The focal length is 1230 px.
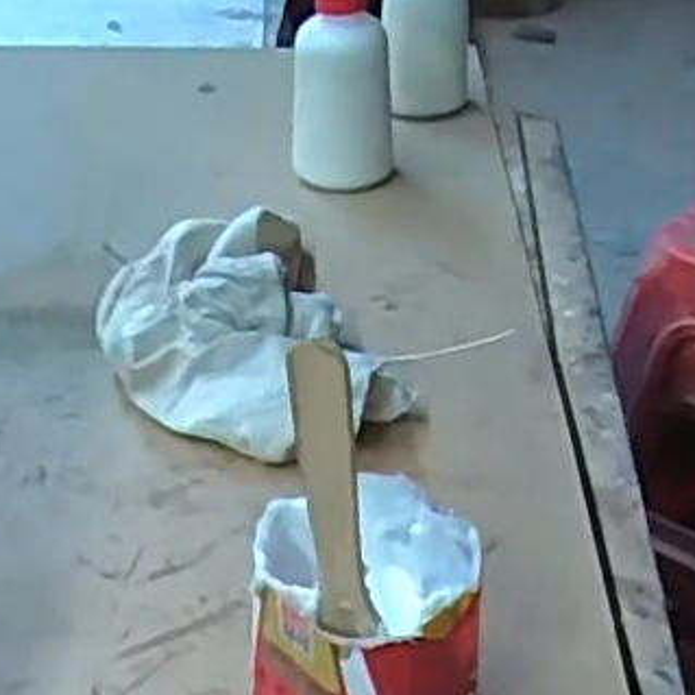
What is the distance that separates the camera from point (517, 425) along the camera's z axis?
57.9cm

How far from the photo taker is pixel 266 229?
665 millimetres

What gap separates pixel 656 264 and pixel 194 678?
2.789ft

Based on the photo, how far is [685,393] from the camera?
45.64 inches

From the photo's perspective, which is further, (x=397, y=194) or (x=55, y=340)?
(x=397, y=194)

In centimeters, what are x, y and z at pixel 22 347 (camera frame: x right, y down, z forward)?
(-16.4, 0.0, 61.6)

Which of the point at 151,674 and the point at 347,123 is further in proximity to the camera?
the point at 347,123

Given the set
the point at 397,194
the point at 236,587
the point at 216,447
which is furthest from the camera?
the point at 397,194

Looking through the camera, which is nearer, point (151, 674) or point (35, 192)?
point (151, 674)

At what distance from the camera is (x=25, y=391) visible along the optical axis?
0.579m

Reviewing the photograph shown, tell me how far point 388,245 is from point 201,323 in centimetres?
17.0

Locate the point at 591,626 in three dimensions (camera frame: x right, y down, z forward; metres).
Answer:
(0.090, 0.103, 0.455)

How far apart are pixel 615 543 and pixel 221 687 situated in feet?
0.595

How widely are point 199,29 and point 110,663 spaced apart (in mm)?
947

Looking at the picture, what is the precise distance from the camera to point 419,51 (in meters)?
0.881

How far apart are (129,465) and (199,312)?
7.7 centimetres

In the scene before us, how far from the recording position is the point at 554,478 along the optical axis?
54.5cm

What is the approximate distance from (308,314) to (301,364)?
26.4cm

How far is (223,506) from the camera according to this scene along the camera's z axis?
0.517 m

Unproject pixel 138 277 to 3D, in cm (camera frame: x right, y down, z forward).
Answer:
(-10.2, -3.4, 60.0)

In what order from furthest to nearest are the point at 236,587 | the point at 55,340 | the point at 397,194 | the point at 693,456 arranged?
the point at 693,456
the point at 397,194
the point at 55,340
the point at 236,587

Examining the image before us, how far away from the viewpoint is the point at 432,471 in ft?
1.775

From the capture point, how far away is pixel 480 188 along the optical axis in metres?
0.788
